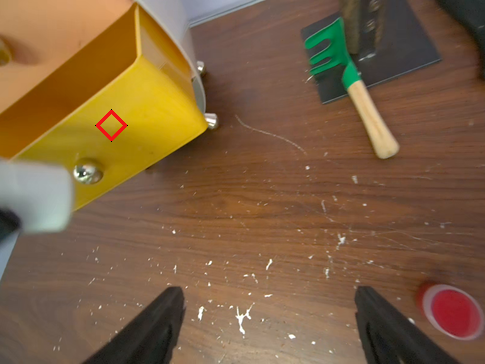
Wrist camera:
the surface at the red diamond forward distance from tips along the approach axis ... 10.9 centimetres.
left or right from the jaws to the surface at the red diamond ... Left.
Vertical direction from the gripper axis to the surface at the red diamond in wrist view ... Up.
